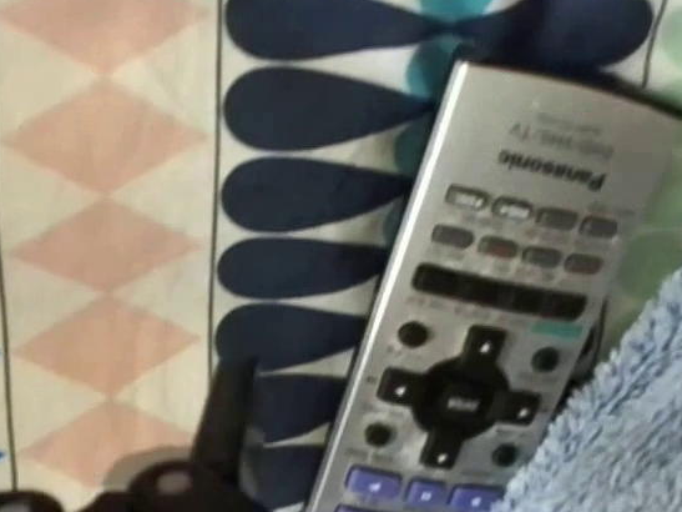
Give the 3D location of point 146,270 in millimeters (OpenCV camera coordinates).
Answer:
(-44, 3, 207)

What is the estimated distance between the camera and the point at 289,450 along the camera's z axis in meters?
0.227

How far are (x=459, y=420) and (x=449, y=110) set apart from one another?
0.244ft

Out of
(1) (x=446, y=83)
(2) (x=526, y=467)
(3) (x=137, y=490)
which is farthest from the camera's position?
(2) (x=526, y=467)

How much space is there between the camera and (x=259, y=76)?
0.635ft

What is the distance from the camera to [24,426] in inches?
8.37

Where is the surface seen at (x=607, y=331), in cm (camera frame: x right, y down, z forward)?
(6.4, 1.8, 21.8)

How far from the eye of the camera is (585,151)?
19.3 centimetres

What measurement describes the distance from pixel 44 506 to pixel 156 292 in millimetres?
103

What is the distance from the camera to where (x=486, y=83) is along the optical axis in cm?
18.6

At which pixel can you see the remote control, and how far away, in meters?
(488,311), 0.206 meters

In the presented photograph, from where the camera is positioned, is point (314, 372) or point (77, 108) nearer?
point (77, 108)

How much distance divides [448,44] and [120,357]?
10.3 cm

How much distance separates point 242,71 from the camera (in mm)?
193

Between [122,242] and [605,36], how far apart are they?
114 mm

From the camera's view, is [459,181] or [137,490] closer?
[137,490]

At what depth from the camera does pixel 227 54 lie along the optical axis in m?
0.191

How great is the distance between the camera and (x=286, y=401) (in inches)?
8.78
